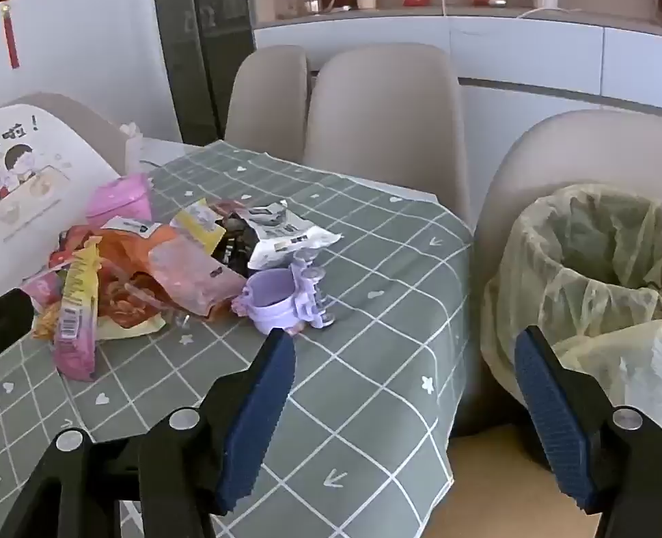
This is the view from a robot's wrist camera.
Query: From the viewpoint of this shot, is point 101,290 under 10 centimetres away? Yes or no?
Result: No
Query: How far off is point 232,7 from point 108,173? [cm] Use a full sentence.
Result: Taking depth into account, point 108,173 and point 232,7 are 122.4 centimetres apart.
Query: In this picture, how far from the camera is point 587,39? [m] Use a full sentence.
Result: The estimated depth of point 587,39 from the camera is 0.744 metres.
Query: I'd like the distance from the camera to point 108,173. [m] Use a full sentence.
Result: Point 108,173 sits 0.624 metres from the camera.
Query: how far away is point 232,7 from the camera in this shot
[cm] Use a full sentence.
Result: Measured from the camera, point 232,7 is 145.8 centimetres away.
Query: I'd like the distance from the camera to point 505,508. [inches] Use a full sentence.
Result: The range from the camera to point 505,508 is 14.7 inches.
